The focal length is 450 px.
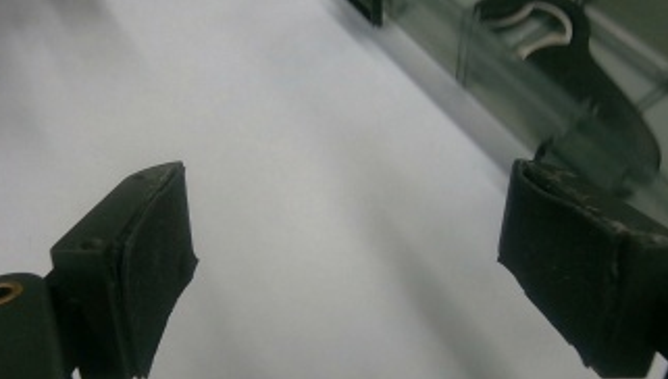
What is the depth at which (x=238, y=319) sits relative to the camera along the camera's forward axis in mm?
164

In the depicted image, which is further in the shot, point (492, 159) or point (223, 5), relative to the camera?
point (223, 5)

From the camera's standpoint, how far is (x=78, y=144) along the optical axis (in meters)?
0.213

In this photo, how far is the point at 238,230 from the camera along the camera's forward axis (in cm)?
17.9

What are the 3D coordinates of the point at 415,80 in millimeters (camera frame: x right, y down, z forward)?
(34, -46, 193)

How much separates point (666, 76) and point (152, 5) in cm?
24.2

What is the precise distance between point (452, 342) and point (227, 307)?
0.081m

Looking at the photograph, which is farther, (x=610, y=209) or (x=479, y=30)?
(x=479, y=30)

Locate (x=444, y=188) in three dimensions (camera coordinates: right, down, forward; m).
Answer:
(0.041, 0.000, 0.171)

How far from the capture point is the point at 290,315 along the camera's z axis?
0.161m

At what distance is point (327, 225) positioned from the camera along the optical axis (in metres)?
0.173

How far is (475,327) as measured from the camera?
0.149 meters

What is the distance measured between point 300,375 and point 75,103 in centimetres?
17.7

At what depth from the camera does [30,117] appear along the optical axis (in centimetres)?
22.6

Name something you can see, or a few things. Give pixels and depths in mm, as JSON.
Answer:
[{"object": "black curved handle", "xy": [589, 96], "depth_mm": 172}]

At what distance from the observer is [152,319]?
0.078m

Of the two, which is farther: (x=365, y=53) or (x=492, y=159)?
(x=365, y=53)

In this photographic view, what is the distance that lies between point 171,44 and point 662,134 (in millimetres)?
217
